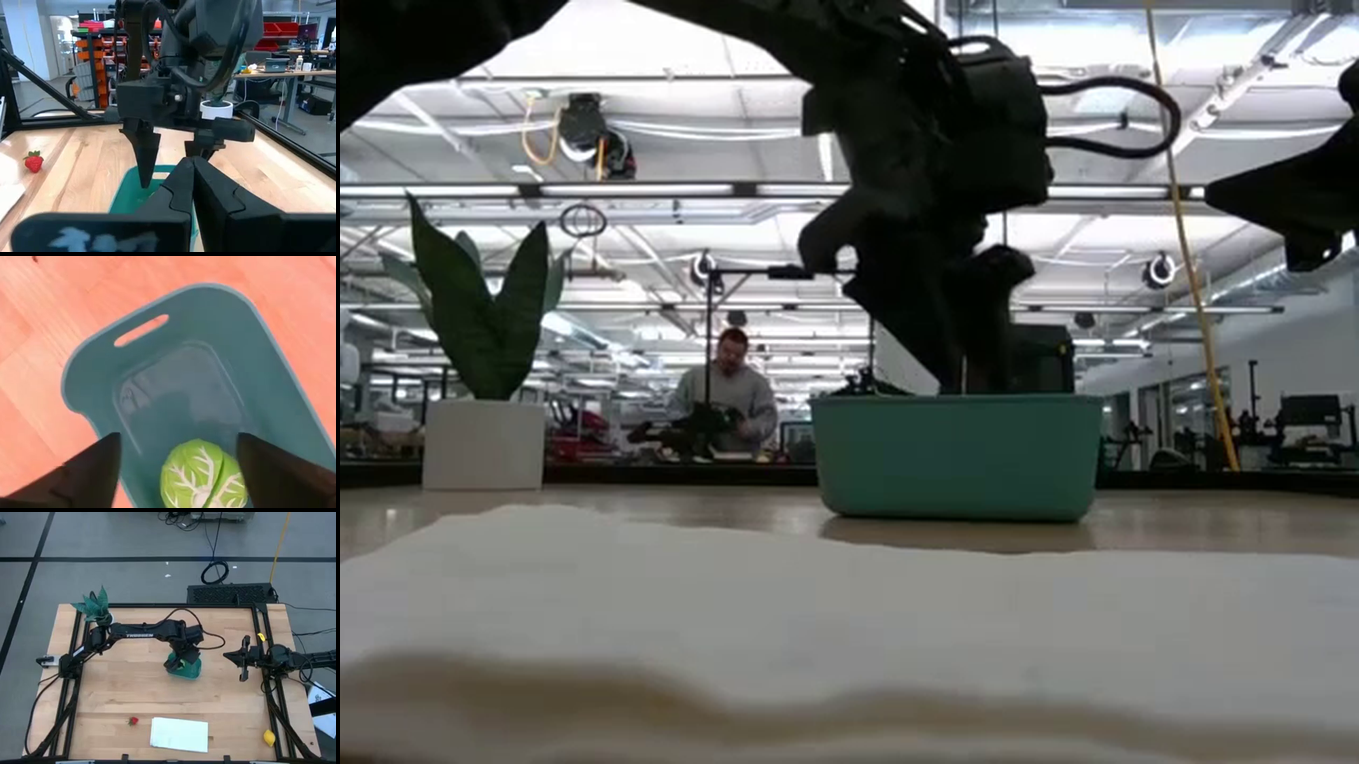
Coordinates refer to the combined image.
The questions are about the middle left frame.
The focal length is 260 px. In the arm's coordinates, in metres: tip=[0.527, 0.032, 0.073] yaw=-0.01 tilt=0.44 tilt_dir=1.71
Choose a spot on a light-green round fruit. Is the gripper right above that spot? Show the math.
Light-green round fruit: at (203, 487)
Where the gripper would land: (180, 440)
Offset right in the picture ≈ 0.011 m
Offset up in the picture ≈ -0.024 m
Picture right, in the arm's axes = (cos(yaw), sin(yaw)) = (cos(-0.01), sin(-0.01)) = (1.000, -0.010)
Picture up, in the arm's axes = (-sin(yaw), cos(yaw)) = (0.010, 1.000)
Move = offset right · picture right + offset up · picture up = 0.011 · (1.000, -0.010) + (-0.024) · (0.010, 1.000) = (0.011, -0.024) m
Target = tip + move = (0.527, 0.032) + (0.011, -0.024) = (0.538, 0.008) m
Distance to move = √(0.011² + (-0.024)²) = 0.026 m
Lined up (within 0.02 m)? 0.026 ≥ 0.02, so no
